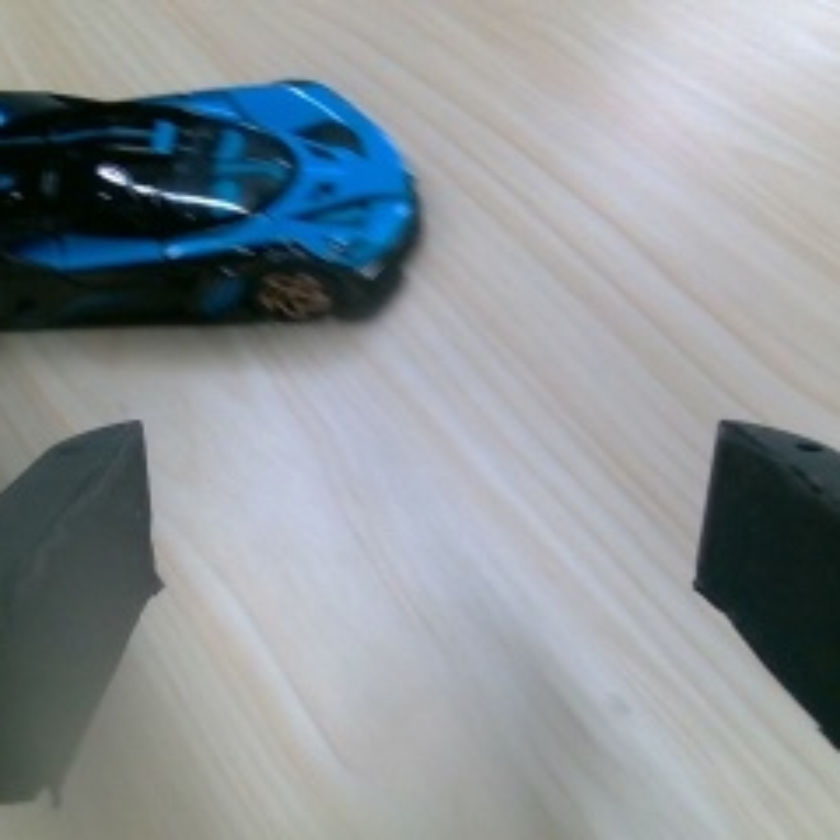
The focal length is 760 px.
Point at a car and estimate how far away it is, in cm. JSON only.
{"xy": [215, 204], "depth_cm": 18.6}
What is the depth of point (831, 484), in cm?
7.8
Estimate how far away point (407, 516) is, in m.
0.169
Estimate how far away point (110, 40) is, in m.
0.264
